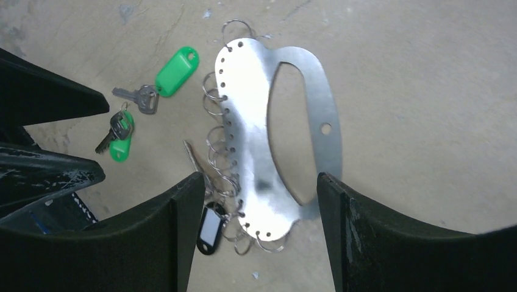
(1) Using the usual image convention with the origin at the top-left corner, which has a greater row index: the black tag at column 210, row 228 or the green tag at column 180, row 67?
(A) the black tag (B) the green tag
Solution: A
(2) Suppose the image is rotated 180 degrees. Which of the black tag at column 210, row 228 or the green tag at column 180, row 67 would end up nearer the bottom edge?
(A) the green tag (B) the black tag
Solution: A
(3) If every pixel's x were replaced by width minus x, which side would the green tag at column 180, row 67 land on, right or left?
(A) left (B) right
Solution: B
